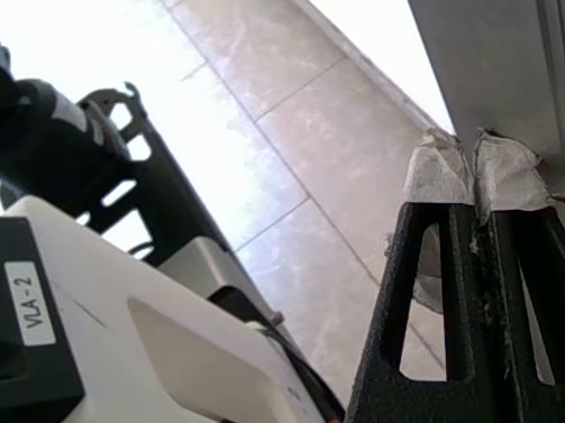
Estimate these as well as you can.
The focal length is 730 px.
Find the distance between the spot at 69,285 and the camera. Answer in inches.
12.1 inches

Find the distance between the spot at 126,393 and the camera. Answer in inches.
11.2 inches

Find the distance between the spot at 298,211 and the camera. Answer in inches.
64.9 inches

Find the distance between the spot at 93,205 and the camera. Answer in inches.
25.2 inches

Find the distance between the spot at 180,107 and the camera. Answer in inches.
76.2 inches

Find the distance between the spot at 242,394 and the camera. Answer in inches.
17.1 inches

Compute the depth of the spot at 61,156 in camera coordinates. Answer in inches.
24.1 inches

